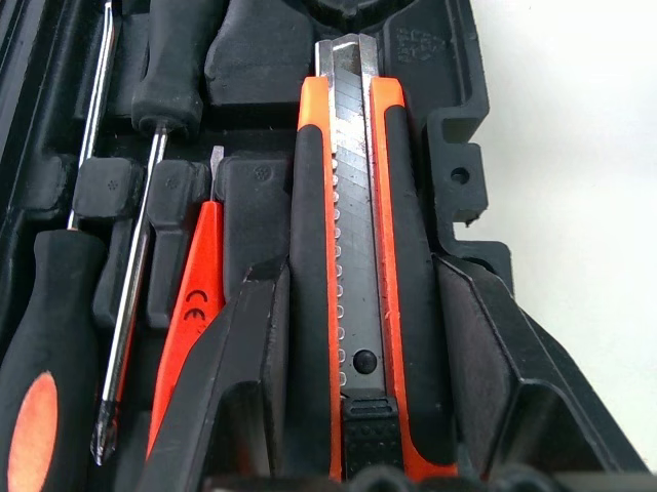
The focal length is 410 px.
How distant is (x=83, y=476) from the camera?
10.2 centimetres

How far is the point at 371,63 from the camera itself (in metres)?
0.113

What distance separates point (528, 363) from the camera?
5.9 cm

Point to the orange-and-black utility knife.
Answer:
(348, 256)

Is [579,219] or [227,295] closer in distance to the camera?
[227,295]

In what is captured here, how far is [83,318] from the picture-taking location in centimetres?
10.9

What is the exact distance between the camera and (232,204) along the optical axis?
112 millimetres

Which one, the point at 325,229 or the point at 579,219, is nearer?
the point at 325,229

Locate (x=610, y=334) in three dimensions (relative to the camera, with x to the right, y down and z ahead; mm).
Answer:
(83, 25, 118)

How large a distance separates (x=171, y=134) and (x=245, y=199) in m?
0.039

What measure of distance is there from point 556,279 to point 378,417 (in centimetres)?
8.0

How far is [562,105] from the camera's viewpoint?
14.4 centimetres

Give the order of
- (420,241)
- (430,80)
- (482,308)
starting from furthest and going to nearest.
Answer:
(430,80)
(420,241)
(482,308)

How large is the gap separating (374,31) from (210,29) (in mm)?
55

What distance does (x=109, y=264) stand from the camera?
114mm

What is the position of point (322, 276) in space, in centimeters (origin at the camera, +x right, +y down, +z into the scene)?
(-0.1, 0.6, 8.7)

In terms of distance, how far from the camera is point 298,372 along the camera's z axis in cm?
7.9

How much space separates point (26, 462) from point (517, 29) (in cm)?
20.6
